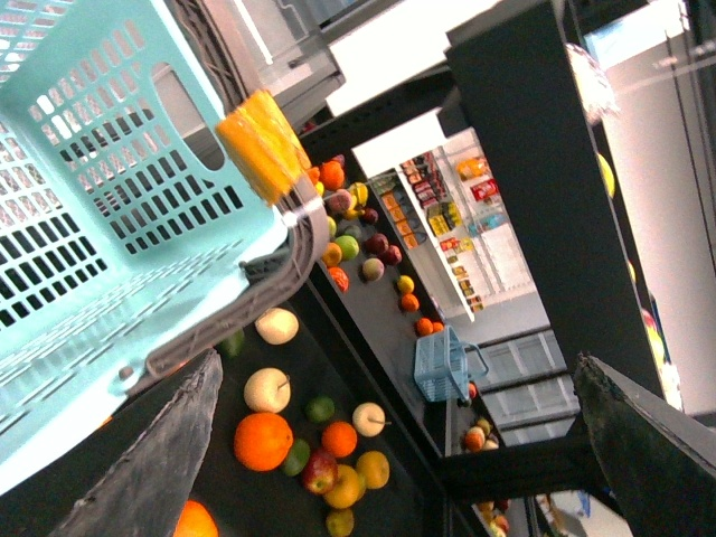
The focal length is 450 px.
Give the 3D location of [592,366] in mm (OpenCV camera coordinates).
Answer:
(50, 20, 95)

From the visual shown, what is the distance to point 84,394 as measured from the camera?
208 mm

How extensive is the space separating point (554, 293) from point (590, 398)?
0.470m

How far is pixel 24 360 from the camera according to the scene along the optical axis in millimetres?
319

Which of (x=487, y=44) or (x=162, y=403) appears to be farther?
(x=487, y=44)

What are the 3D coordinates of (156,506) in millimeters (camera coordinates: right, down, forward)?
(-35, 40, 76)

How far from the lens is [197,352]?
0.238m

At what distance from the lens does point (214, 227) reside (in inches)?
17.58

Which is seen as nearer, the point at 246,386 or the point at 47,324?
the point at 47,324

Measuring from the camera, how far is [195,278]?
1.151 ft

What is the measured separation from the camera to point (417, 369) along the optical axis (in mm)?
1672

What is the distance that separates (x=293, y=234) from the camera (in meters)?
0.243

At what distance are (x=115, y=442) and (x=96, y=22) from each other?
44.0 centimetres

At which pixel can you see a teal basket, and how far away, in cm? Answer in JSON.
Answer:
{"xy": [102, 168], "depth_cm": 44.4}

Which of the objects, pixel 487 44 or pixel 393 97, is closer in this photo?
pixel 487 44

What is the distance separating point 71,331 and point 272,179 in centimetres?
23.4

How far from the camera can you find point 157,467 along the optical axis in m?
0.075

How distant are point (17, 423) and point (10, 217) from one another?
0.271 meters
